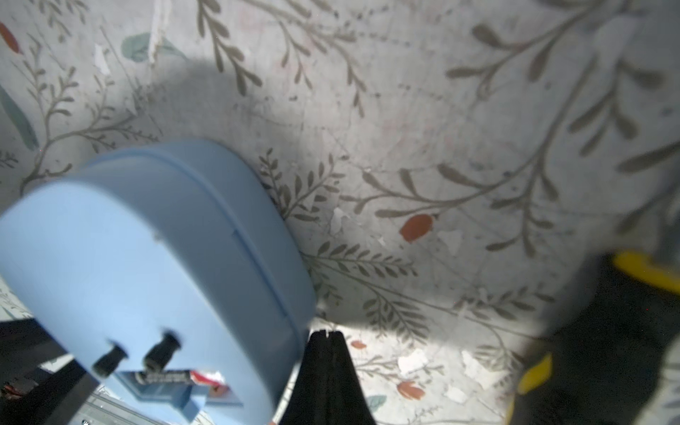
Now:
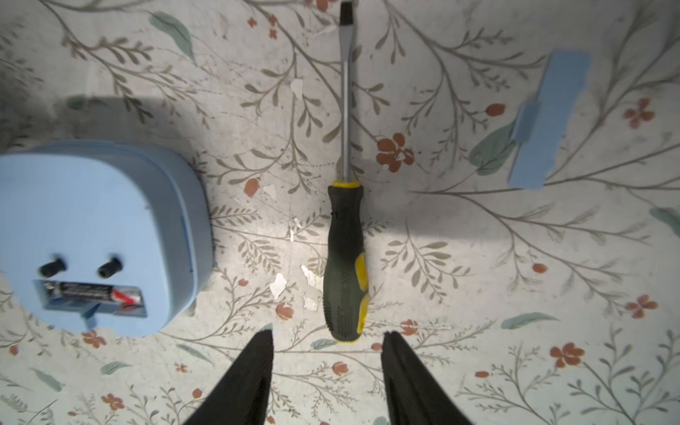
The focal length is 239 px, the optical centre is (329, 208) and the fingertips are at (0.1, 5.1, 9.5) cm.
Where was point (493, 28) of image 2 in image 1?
out of view
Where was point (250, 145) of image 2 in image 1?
[440, 156]
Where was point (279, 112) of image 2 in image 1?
[536, 95]
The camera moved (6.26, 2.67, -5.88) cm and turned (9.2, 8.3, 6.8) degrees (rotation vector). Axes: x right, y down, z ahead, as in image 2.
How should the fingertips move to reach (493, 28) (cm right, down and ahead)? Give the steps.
In image 1: out of view, so can't triangulate
Depth by eye ≈ 10.6 cm
Right of the camera ≈ 7.3 cm
Down from the camera ≈ -7.4 cm
From the fingertips = (right, down, depth) - fingertips = (7.3, -7.4, 10.6) - (0.1, 5.1, 9.5) = (7.2, -12.5, 1.1) cm
Between the fingers? no
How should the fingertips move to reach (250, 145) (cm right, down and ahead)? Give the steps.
In image 1: (440, 156)
Lens distortion: small
Corrected for the turn = (440, 156) rotated by (-9.2, -8.3, -6.8) degrees = (394, 187)
Shift in x = 394 - 250 = 144 px
Pixels from centre = 394 - 329 = 65 px
Depth = (focal length × move right - pixels from centre × move ahead) / shift = (239 × 6.26 - 65 × (-5.88)) / 144 = (1496.14 - (-382.2)) / 144 = 1878.34 / 144 = 13.0 cm
Right of the camera ≈ -4.3 cm
Down from the camera ≈ -3.2 cm
From the fingertips = (right, down, depth) - fingertips = (-4.3, -3.2, 13.0) - (0.1, 5.1, 9.5) = (-4.4, -8.3, 3.5) cm
Between the fingers? no
